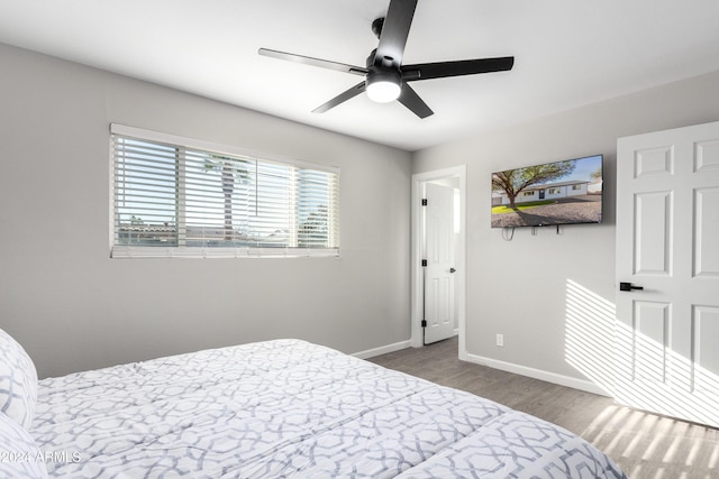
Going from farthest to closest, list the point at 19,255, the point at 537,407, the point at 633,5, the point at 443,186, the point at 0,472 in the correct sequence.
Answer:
the point at 443,186 → the point at 537,407 → the point at 19,255 → the point at 633,5 → the point at 0,472

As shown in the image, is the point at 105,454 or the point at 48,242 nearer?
the point at 105,454

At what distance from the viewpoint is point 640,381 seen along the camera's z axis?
2.83 metres

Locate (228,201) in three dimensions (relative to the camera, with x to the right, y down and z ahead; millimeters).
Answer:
(-1116, -326, 3225)

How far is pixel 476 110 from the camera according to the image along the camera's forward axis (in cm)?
334

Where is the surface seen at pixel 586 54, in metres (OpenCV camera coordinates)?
(1.45, -1.18, 2.41)

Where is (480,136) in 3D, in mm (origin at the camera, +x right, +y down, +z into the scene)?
(1284, -1099, 4020)

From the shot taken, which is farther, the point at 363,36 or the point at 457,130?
the point at 457,130

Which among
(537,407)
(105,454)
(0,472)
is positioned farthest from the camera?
(537,407)

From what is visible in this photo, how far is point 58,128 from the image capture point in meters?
2.43

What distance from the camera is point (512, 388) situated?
3316mm

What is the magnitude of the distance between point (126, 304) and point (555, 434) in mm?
2703

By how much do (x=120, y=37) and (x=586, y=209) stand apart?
356 centimetres

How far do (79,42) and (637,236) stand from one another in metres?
4.00

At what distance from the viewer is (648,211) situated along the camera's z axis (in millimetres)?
2801

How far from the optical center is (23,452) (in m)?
0.73

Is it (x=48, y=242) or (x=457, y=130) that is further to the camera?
(x=457, y=130)

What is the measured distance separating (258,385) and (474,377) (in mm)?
2621

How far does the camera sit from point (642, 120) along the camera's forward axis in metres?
2.98

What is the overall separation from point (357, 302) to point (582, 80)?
2832mm

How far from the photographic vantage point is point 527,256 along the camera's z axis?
3662 mm

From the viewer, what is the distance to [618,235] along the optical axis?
294cm

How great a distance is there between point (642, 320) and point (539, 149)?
168 cm
